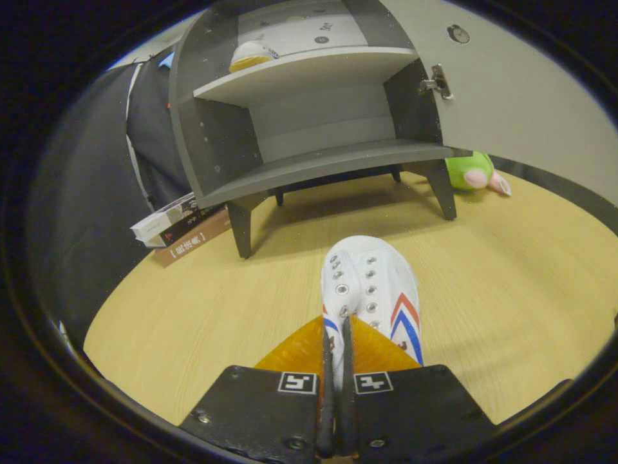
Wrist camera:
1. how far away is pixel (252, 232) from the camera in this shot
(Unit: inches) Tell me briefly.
Pixel (252, 232) sits 16.3 inches from the camera.
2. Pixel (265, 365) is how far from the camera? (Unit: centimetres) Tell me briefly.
The camera is separated from pixel (265, 365) by 8.2 centimetres.
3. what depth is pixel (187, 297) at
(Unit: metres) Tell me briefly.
Pixel (187, 297) appears at a camera distance of 0.260 metres.
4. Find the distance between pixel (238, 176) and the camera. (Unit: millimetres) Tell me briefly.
Along the camera's viewing axis, pixel (238, 176) is 344 millimetres out.
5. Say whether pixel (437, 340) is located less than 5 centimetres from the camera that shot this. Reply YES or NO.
NO
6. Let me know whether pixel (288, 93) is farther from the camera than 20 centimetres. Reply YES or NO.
YES
